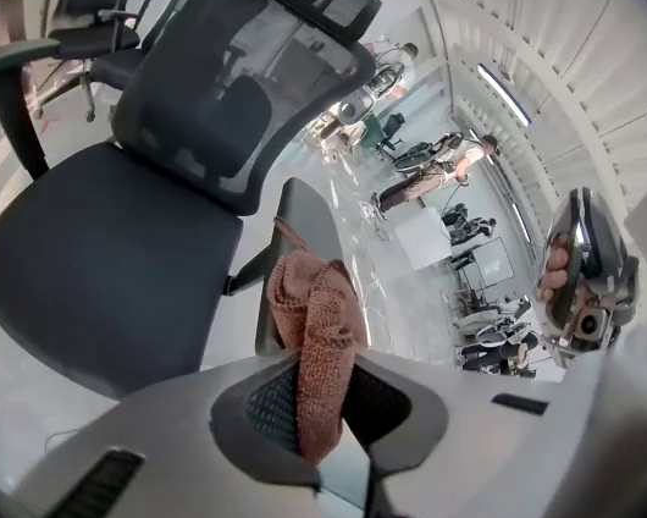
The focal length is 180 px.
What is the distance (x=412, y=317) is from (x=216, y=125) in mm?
2321

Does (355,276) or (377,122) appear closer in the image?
(355,276)

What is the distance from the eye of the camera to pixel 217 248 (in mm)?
425

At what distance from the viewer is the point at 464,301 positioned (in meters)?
4.363

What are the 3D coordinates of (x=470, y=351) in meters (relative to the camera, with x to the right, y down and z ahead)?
(2.743, 1.723, 2.719)

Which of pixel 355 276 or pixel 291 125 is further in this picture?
pixel 355 276

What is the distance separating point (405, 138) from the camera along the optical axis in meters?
4.269

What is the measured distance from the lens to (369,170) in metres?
3.202

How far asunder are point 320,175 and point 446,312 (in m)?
3.291

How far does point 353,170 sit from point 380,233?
109.8 cm

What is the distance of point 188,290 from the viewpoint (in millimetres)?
338

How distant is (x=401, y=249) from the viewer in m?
2.582

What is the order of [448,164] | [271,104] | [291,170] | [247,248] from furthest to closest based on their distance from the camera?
[448,164], [291,170], [247,248], [271,104]

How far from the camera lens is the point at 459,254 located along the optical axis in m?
4.622

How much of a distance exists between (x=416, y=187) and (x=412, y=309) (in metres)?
1.536

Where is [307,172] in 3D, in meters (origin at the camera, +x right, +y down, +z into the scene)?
(-0.159, -0.840, 1.697)

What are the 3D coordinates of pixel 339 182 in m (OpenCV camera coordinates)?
(0.198, -0.910, 2.100)

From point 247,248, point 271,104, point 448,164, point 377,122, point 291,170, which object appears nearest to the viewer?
point 271,104

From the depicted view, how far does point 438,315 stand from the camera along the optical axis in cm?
272.4

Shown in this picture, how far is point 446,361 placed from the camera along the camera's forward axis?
232.5 cm

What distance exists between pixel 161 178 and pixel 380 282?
179.5 centimetres

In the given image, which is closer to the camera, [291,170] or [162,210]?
[162,210]

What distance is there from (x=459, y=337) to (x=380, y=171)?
3.950 metres
